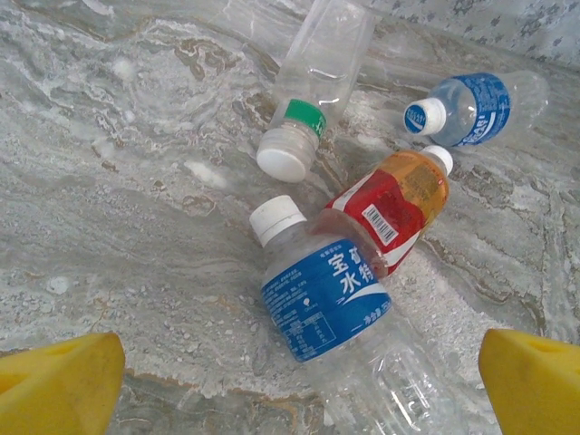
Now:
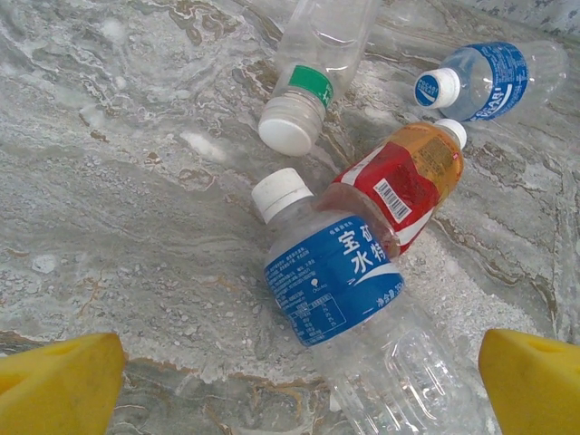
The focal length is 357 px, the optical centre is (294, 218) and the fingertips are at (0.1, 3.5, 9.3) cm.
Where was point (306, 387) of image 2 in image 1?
[301, 402]
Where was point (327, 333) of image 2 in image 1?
[319, 350]
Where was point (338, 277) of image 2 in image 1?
[328, 297]
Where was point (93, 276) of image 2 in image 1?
[102, 297]
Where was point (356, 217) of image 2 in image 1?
[346, 241]
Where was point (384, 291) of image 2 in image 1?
[371, 309]
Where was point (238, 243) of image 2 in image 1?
[238, 264]
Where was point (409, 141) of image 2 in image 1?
[396, 169]
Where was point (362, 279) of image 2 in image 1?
[351, 299]
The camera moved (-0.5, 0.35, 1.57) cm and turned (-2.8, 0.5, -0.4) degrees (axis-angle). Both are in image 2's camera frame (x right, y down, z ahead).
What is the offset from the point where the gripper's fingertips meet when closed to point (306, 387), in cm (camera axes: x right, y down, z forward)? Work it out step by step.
Match in image 1: (301, 402)
Lens distortion: small
Without the rotation = (301, 402) rotated by (2.8, -0.5, 0.4) degrees = (297, 380)
Shift in x = 297 − 306 = -9 px, too small to triangulate
Depth by eye ≈ 20.0 cm
Right of the camera = (x − centre x) × depth / focal length = (306 − 294) × 20.0 / 357 = 0.7 cm
Down from the camera = (y − centre y) × depth / focal length = (387 − 218) × 20.0 / 357 = 9.5 cm
From the fingertips = (right, down, depth) − fingertips = (0.7, 9.5, 20.0) − (0.1, 3.5, 9.3) = (0.6, 6.0, 10.7) cm
Between the fingers? no
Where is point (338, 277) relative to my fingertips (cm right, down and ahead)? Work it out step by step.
Match in image 1: (328, 297)
Lens distortion: small
Without the rotation = (328, 297) rotated by (2.8, -0.5, 0.4) degrees = (324, 279)
Shift in x = 324 − 338 = -14 px
Pixels from centre = 324 − 294 = 30 px
Depth = (focal length × move right − pixels from centre × move ahead) / shift = (357 × (-0.5) − 30 × 1.57) / (-14) = (-178.5 − 47.1) / (-14) = -225.6 / (-14) = 16.1 cm
Right of the camera = (x − centre x) × depth / focal length = (338 − 294) × 16.1 / 357 = 2.0 cm
Down from the camera = (y − centre y) × depth / focal length = (277 − 218) × 16.1 / 357 = 2.7 cm
From the fingertips = (right, down, depth) − fingertips = (2.0, 2.7, 16.1) − (0.1, 3.5, 9.3) = (1.9, -0.8, 6.8) cm
Between the fingers? no
